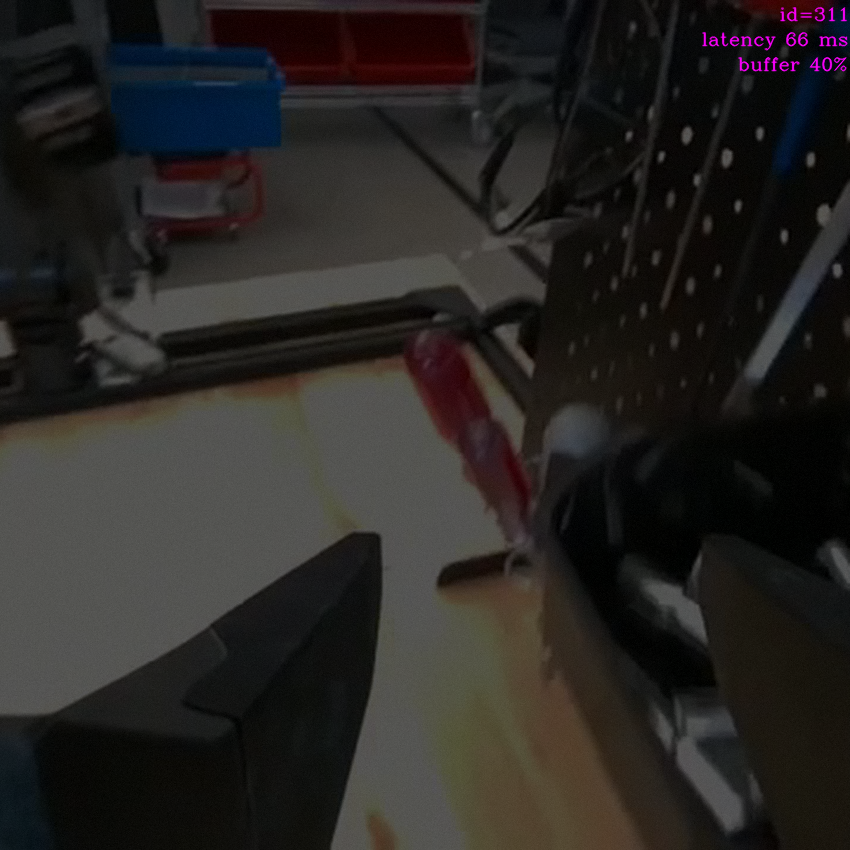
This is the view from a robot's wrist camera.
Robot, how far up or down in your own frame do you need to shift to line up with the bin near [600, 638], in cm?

Shift 3.9 centimeters down to line up.

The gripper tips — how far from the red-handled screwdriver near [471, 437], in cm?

Looks like 20.5 centimeters.

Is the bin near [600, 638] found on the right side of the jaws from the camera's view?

Yes

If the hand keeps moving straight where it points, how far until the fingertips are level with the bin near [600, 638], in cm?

3.5 centimeters or so.

